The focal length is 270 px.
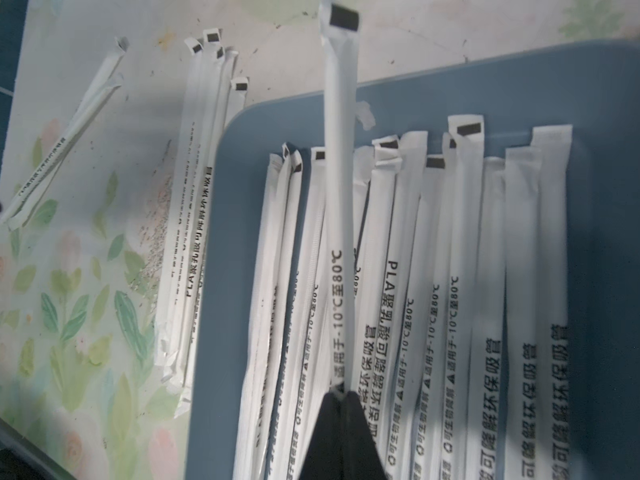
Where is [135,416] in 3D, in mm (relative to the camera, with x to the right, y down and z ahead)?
(-150, 134, 224)

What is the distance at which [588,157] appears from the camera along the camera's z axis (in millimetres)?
115

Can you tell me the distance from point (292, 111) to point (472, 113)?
0.088 meters

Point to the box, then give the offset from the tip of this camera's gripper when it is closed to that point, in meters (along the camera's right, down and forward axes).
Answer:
[631, 249], offset (0.121, -0.050, 0.009)

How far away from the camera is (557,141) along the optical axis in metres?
0.117

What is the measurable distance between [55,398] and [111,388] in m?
0.089

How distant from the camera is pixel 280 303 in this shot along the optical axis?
0.532 ft

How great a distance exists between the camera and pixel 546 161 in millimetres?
118

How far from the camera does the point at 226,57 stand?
22.0 cm

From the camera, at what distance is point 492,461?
112 millimetres

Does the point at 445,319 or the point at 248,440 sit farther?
the point at 248,440

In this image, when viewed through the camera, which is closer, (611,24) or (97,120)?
(611,24)

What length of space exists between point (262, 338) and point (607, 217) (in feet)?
0.580

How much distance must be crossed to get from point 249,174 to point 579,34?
0.176m

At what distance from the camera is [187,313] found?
205mm

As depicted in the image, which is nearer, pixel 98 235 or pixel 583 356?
pixel 583 356

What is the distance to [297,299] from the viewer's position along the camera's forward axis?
6.17 inches

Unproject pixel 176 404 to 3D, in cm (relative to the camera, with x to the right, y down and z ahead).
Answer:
(-10.8, 11.6, 20.6)
